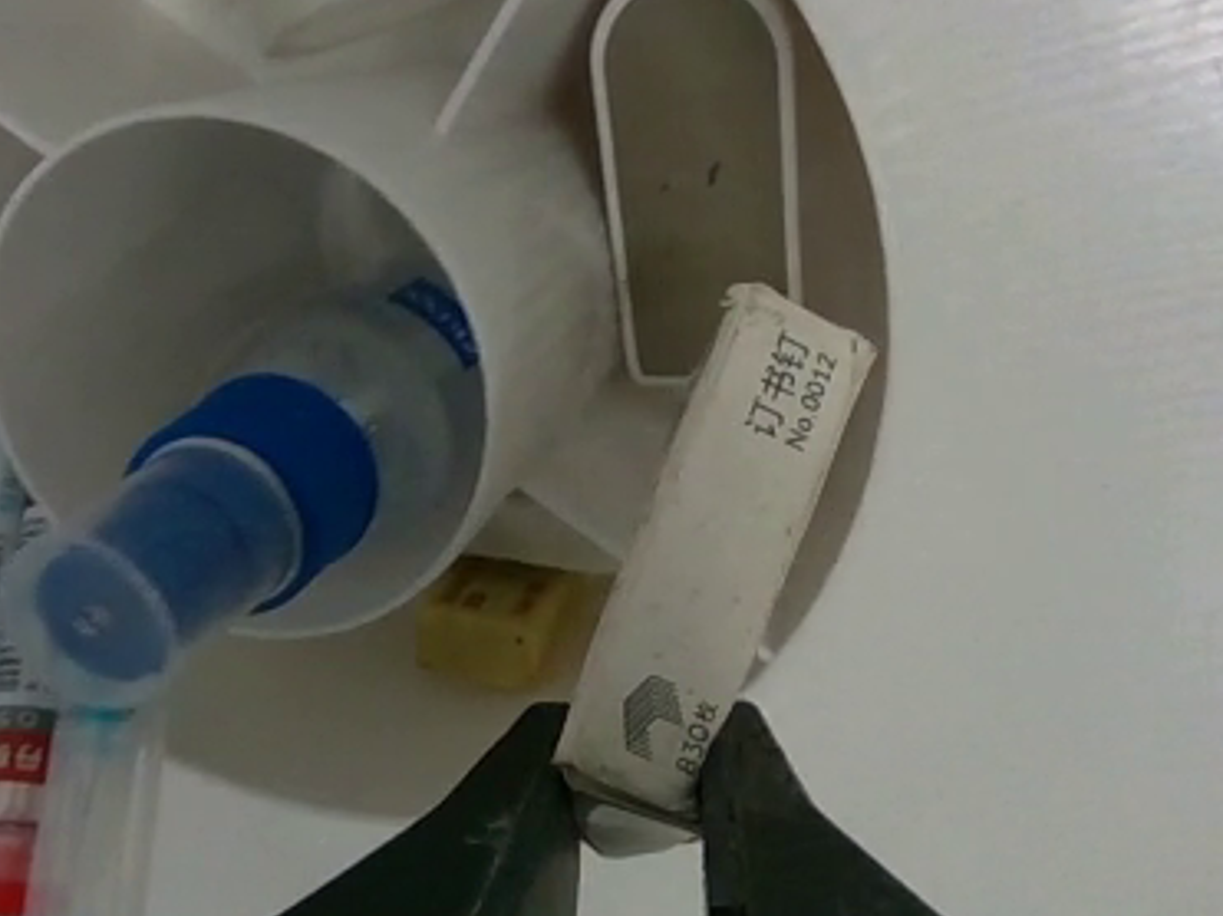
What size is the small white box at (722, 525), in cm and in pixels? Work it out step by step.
Physical size ≈ 5.9 cm
Edges: (599, 853), (804, 310)
Apparent size = √((804 - 599)² + (853 - 310)²) = 580 px
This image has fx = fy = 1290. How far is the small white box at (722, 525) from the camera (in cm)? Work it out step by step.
Distance from the camera = focal length · physical size / apparent size = 1290 · 5.9 / 580 = 13.1 cm
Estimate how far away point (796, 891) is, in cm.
8.7
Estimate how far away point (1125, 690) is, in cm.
26.5
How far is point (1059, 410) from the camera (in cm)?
24.4
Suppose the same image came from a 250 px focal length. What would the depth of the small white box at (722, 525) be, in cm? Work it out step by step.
Distance from the camera = focal length · physical size / apparent size = 250 · 5.9 / 580 = 2.5 cm
